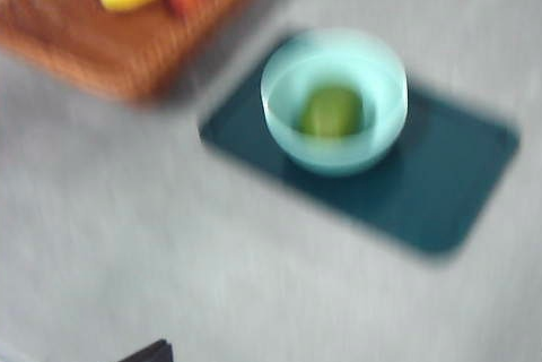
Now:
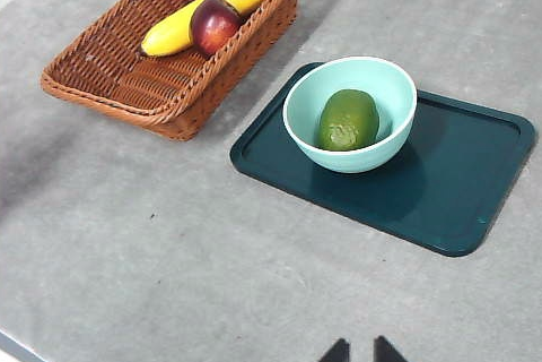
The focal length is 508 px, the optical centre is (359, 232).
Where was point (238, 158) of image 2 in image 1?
[208, 135]
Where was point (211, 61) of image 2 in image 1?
[181, 25]
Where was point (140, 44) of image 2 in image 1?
out of view
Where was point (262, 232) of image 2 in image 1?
[232, 220]
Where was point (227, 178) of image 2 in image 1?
[194, 157]
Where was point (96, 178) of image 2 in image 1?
[47, 142]
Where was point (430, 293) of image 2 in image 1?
[405, 299]
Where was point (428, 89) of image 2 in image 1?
[413, 74]
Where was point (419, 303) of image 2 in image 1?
[393, 309]
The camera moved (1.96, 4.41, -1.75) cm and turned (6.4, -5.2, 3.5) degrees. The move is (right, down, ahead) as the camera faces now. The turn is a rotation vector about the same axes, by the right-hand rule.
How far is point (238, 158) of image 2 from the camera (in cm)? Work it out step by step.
In image 1: (208, 135)
Lens distortion: small
With the camera's turn undone = (208, 135) rotated by (-6.4, 5.2, -3.5) degrees = (255, 202)
Disparity in y = 202 - 158 = 44 px
Pixels from centre = 202 - 232 = -30 px
Depth = (focal length · move down - pixels from centre · move ahead) / disparity = (508 · 4.41 - (-30) · (-1.75)) / 44 = (2240.28 - 52.5) / 44 = 2187.78 / 44 = 49.7 cm
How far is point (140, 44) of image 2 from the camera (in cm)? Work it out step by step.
In image 1: out of view, so can't triangulate
Depth by eye ≈ 58.2 cm
